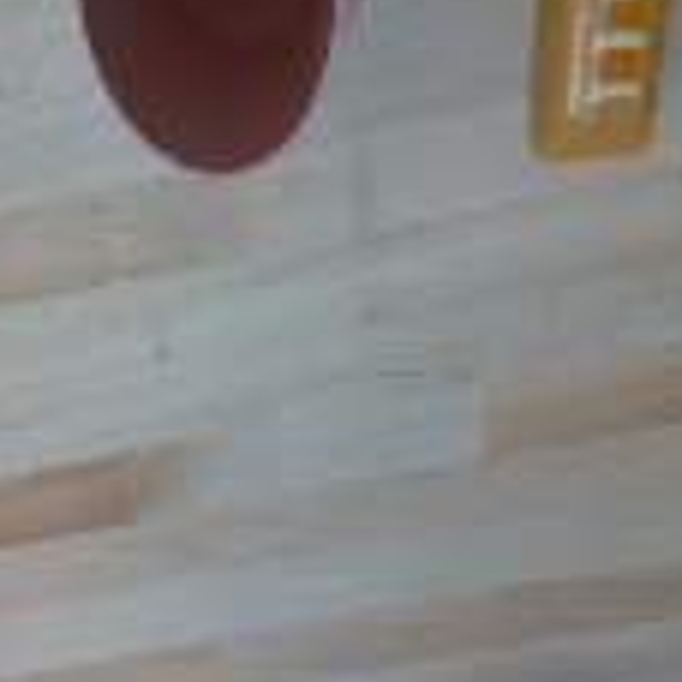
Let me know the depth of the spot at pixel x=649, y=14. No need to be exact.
about 12 in
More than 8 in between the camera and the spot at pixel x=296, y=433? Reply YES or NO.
YES
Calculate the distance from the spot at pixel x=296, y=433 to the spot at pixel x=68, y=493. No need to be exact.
about 5 in
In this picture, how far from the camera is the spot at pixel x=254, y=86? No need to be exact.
about 11 in
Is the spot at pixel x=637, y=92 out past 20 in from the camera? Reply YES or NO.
NO
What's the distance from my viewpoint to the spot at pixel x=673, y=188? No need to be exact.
about 14 in
